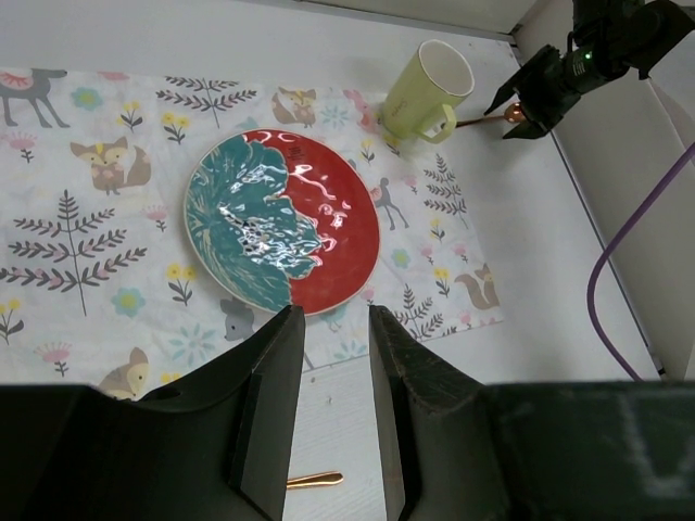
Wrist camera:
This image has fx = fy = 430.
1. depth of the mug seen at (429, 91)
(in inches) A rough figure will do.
The mug seen at (429, 91) sits about 20in away.
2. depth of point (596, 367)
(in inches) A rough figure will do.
Point (596, 367) sits about 24in away.
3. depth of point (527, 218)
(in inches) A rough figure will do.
Point (527, 218) sits about 26in away.
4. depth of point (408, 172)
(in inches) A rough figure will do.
Point (408, 172) sits about 23in away.
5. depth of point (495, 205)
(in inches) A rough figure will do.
Point (495, 205) sits about 25in away.
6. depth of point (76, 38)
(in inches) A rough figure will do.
Point (76, 38) sits about 17in away.
